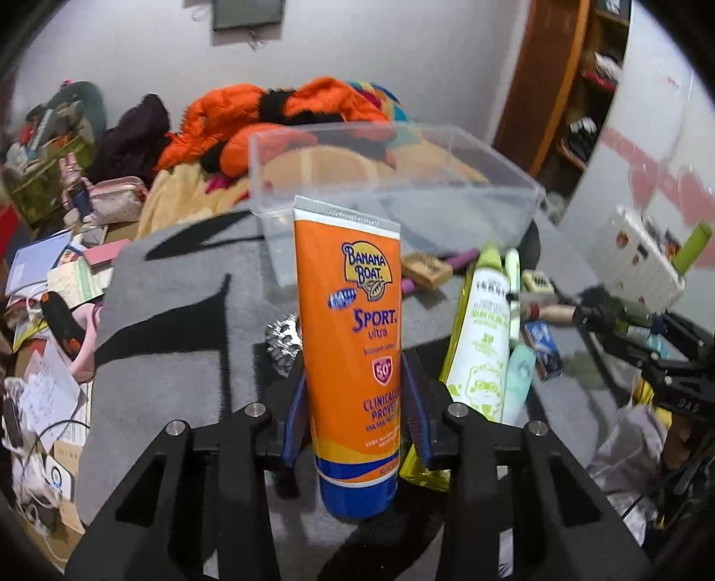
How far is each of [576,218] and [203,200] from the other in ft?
5.17

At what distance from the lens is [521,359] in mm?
167

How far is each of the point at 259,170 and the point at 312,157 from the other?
10.7cm

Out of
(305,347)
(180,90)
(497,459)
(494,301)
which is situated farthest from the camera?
(180,90)

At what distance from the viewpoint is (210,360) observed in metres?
0.16

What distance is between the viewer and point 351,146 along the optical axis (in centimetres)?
28.1

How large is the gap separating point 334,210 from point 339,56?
1.85 metres

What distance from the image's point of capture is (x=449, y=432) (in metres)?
0.07

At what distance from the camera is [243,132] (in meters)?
0.47

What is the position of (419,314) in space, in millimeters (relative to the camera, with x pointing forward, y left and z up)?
(199, -45, -19)

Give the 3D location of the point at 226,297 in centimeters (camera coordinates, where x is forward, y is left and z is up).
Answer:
(18.2, 9.4, -0.6)

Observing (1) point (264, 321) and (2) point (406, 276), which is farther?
(2) point (406, 276)

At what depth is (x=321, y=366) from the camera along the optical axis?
91 millimetres

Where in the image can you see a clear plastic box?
(469, 179)

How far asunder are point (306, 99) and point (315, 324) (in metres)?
0.77

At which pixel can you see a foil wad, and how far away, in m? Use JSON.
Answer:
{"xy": [284, 344], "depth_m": 0.171}

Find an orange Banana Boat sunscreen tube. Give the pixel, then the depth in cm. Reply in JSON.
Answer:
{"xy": [351, 340], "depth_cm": 9.0}

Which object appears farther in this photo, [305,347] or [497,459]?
[305,347]

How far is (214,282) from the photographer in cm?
19.5

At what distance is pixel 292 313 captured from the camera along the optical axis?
18.5 centimetres
